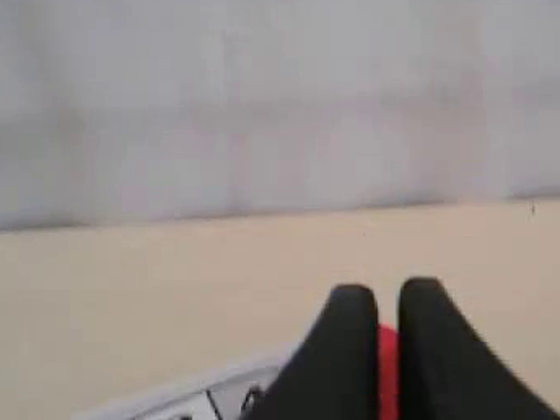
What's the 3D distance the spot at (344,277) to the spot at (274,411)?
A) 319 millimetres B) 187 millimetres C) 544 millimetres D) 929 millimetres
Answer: C)
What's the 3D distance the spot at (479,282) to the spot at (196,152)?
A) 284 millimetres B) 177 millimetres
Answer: A)
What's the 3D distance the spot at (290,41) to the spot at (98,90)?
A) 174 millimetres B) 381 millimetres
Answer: A)
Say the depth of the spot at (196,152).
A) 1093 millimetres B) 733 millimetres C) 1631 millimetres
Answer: B)
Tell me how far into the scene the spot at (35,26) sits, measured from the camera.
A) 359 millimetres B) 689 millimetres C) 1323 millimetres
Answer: B)
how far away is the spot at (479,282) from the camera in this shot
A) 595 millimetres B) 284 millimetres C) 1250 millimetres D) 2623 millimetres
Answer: A)
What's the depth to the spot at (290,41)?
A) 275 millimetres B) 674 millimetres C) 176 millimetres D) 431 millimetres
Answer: B)
